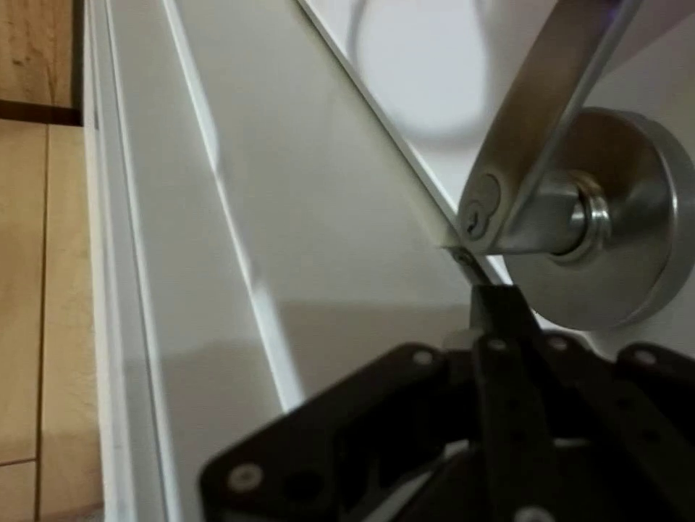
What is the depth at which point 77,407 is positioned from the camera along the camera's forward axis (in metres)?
0.625

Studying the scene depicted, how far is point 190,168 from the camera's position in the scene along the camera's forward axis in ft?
0.891

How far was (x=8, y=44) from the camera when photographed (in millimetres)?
983

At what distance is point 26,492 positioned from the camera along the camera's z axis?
555 mm

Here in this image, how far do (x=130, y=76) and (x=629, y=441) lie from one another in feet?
1.073

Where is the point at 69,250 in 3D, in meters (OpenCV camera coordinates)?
(-0.388, -0.015, 0.791)

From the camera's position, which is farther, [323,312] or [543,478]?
[323,312]

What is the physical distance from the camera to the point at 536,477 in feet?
0.244

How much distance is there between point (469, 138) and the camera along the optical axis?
290mm

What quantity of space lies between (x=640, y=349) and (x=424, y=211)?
195 mm

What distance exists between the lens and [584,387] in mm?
99

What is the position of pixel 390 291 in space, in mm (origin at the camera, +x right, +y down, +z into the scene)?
(20, 14, 240)

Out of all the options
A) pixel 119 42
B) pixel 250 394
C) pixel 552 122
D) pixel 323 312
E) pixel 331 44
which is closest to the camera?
pixel 552 122

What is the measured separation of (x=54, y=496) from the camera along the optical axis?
0.558 meters

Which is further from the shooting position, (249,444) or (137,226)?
(137,226)

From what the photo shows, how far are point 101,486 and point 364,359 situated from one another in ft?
1.616

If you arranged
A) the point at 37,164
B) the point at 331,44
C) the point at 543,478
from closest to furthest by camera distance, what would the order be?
the point at 543,478
the point at 331,44
the point at 37,164

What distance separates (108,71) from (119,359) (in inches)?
8.29

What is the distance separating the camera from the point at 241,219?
0.245 meters

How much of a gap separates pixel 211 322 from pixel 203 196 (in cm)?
7.7

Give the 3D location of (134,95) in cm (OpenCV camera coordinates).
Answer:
(-11.8, -9.3, 31.1)
